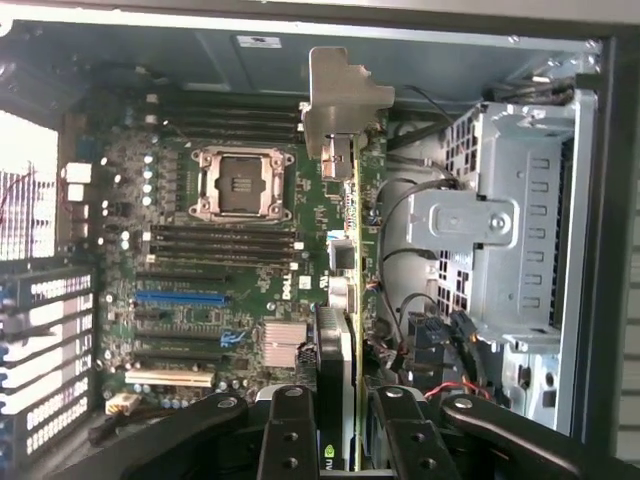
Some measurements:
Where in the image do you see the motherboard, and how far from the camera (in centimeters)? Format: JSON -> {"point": [240, 250], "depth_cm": 39.5}
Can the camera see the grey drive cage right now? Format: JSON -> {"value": true}
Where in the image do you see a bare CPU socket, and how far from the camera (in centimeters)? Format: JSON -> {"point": [240, 182], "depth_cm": 39.4}
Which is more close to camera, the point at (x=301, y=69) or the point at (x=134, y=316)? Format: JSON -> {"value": "point at (x=301, y=69)"}
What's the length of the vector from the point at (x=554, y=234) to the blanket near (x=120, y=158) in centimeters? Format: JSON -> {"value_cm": null}
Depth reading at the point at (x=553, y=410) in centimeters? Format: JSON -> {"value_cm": 28.3}
